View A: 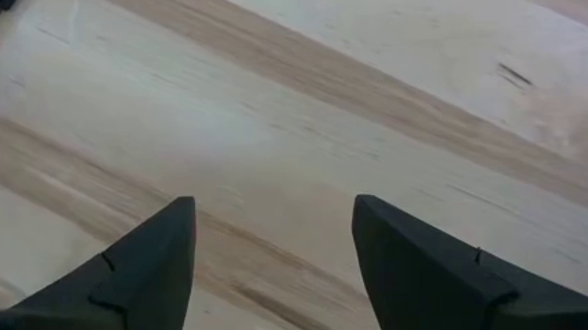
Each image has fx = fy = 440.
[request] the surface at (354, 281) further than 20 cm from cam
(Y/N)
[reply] N.
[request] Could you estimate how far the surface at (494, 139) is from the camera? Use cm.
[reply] 16.2 cm.
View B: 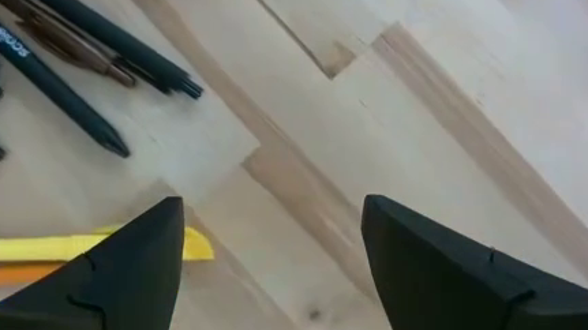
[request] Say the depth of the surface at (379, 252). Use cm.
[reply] 10.1 cm.
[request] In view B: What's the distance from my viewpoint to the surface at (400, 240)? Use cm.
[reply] 9.0 cm.
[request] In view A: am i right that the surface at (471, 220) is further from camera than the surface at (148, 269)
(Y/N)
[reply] Y.
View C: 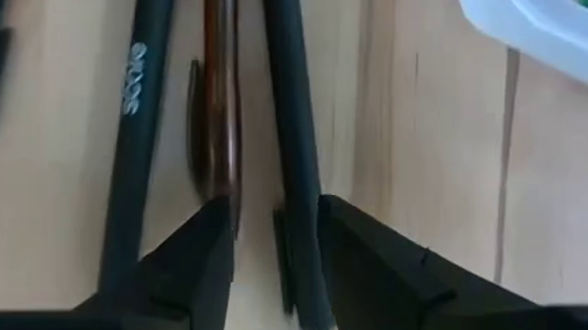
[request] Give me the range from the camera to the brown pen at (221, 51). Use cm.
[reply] 11.6 cm.
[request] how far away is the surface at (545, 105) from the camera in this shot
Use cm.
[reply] 13.8 cm.
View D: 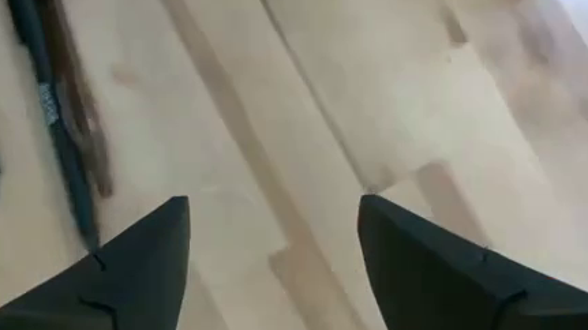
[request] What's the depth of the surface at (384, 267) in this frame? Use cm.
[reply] 9.6 cm.
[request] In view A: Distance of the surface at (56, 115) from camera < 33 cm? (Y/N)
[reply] Y.
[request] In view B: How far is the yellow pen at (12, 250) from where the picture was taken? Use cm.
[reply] 18.2 cm.
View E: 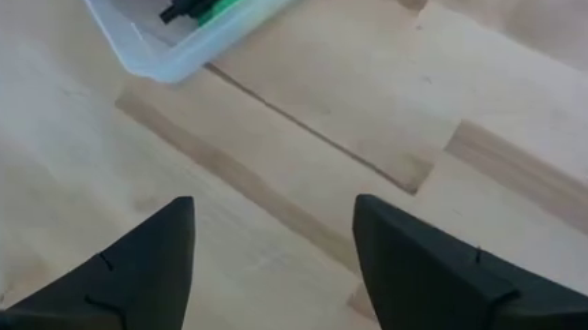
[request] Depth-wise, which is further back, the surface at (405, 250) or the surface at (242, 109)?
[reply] The surface at (242, 109).
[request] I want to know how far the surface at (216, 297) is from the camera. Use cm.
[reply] 21.2 cm.
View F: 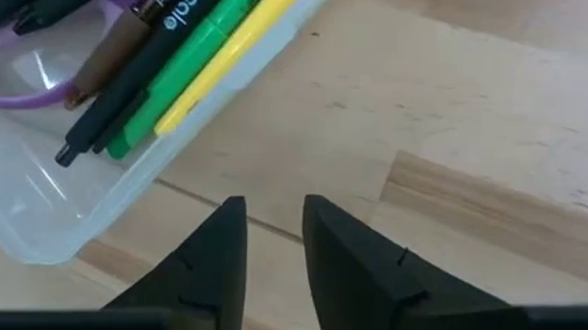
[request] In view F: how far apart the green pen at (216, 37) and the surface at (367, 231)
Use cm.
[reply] 9.1 cm.
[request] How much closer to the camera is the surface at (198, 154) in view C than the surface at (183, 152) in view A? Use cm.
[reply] 4.1 cm.
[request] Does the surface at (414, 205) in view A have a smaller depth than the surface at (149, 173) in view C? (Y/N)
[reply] N.
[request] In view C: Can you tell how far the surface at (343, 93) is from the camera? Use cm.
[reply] 12.8 cm.
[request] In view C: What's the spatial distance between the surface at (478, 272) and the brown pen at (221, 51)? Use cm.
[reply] 9.8 cm.
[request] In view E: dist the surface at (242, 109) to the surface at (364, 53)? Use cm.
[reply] 6.7 cm.
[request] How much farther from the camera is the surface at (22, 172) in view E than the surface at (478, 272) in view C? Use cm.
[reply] 9.5 cm.
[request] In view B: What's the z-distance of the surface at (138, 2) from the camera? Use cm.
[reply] 19.7 cm.
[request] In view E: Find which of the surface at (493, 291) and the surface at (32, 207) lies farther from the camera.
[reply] The surface at (32, 207).
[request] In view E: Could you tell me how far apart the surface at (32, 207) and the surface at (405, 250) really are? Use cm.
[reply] 21.8 cm.
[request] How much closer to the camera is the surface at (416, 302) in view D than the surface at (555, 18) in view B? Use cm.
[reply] 14.3 cm.
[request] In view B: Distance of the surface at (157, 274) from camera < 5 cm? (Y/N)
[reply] N.
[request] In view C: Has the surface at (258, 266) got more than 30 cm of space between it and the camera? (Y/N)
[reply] N.
